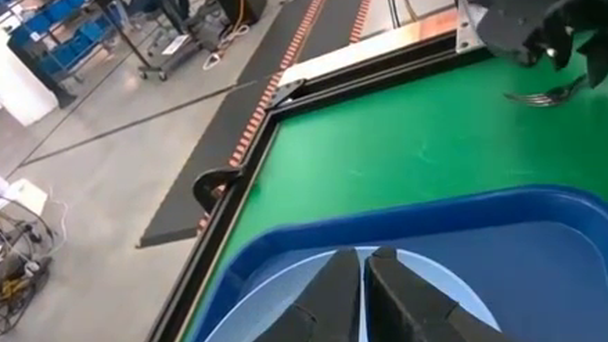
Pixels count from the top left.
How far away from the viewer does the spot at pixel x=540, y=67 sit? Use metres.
Roughly 0.476 metres.

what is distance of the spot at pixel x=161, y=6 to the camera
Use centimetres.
The spot at pixel x=161, y=6 sits about 433.1 centimetres away.

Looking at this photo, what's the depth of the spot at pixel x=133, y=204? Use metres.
Somewhere near 2.842 metres.

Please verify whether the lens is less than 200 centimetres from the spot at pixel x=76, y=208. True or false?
False

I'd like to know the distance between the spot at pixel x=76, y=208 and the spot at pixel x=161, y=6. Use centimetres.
My estimate is 212.8 centimetres.

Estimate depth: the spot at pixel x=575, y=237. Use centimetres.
Around 31.4 centimetres.

